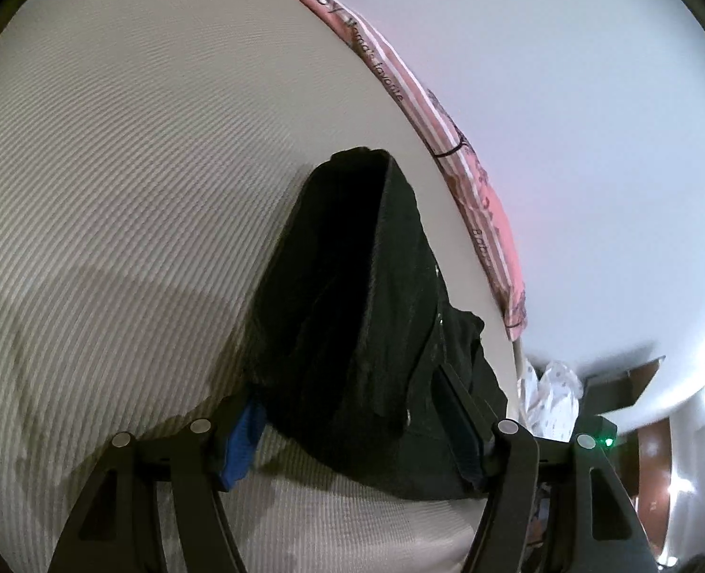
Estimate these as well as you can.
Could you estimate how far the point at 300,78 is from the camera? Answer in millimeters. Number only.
201
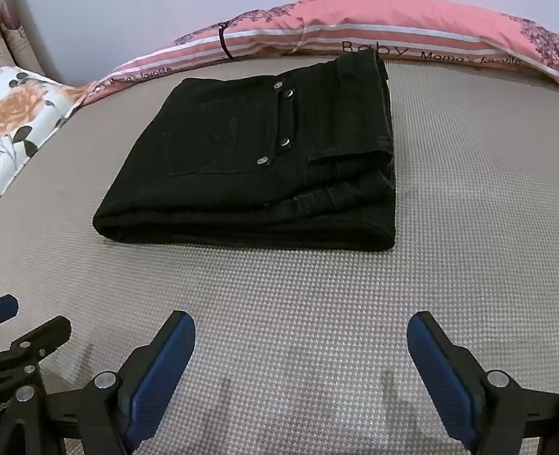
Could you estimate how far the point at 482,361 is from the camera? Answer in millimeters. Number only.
141
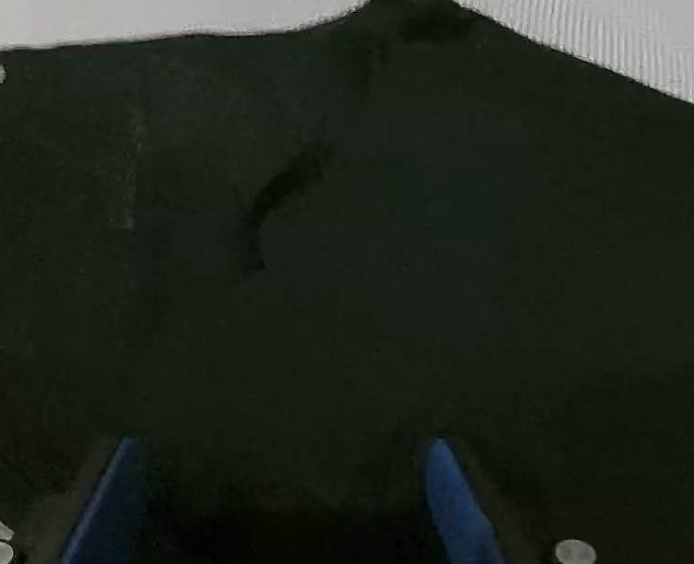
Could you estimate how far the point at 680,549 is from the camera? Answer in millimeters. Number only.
114
